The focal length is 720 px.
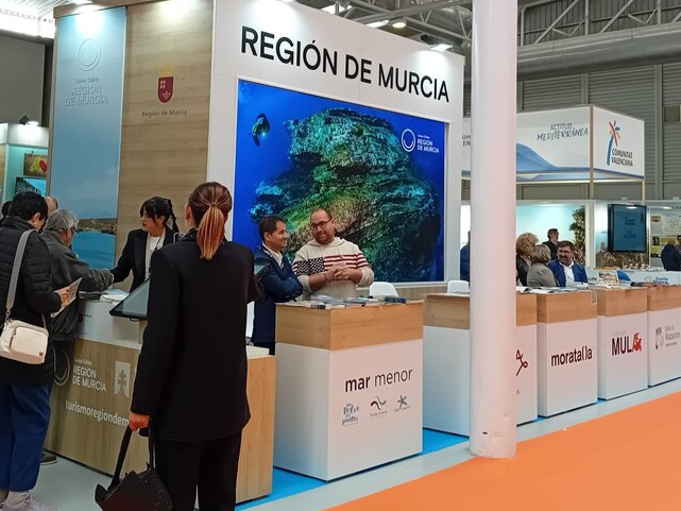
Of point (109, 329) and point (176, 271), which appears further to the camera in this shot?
point (109, 329)

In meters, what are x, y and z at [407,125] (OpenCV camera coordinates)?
(0.68, -1.32, 7.32)

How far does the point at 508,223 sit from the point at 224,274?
2.38 m

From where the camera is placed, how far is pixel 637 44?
40.6 feet

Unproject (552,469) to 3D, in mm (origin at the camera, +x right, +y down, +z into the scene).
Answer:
(1103, 1109, 3758)

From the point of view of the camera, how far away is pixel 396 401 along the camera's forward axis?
3.90 metres

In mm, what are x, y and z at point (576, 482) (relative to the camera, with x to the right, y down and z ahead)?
(1146, 1106, 3522)

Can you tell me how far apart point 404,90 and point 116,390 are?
4812 mm

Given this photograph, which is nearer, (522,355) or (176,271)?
(176,271)

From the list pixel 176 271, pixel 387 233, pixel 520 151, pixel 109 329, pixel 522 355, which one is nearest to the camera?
pixel 176 271

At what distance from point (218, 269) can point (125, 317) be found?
1.35 metres

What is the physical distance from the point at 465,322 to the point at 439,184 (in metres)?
3.37

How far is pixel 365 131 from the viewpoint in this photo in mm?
6865

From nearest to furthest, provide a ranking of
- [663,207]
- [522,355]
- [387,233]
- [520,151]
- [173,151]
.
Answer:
[522,355] → [173,151] → [387,233] → [520,151] → [663,207]

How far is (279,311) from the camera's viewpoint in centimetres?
374

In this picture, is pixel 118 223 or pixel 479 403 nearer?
pixel 479 403

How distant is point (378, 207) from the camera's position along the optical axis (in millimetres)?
7013

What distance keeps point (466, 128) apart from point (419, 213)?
4505mm

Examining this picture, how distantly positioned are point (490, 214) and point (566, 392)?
5.78 ft

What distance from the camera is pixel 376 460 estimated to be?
3.79 m

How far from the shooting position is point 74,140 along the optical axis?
6155 millimetres

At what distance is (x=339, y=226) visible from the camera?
6687 millimetres

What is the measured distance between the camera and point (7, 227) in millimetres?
2943
